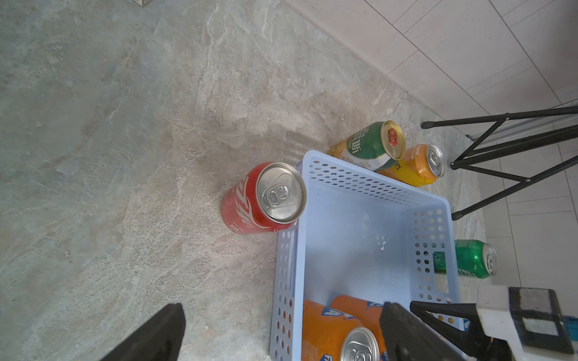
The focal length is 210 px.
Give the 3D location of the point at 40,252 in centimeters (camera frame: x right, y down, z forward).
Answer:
(-22.3, 6.0, 18.2)

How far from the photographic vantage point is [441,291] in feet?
1.326

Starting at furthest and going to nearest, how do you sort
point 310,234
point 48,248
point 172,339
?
point 310,234, point 48,248, point 172,339

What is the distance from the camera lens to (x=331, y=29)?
476 mm

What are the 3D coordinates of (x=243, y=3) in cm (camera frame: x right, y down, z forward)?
(-7.6, -27.0, 35.9)

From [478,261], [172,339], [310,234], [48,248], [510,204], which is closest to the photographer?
[172,339]

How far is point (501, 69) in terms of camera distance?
0.537m

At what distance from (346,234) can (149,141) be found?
0.318 metres

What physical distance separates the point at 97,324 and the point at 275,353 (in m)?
0.187

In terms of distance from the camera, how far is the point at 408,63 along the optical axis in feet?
1.765

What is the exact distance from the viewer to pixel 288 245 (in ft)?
0.871

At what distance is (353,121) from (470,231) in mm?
481

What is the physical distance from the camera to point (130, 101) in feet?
0.805

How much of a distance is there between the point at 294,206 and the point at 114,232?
0.608 ft

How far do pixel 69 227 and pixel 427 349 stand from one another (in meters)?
0.283

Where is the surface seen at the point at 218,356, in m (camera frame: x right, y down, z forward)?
(-0.081, 0.188, 0.234)

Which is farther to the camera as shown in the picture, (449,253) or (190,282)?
(449,253)

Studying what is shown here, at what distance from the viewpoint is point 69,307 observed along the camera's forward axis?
18.4cm

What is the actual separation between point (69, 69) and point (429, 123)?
0.690 m

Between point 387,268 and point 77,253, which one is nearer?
point 77,253

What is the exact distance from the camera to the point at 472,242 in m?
0.391

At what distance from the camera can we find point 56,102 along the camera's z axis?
0.211 meters
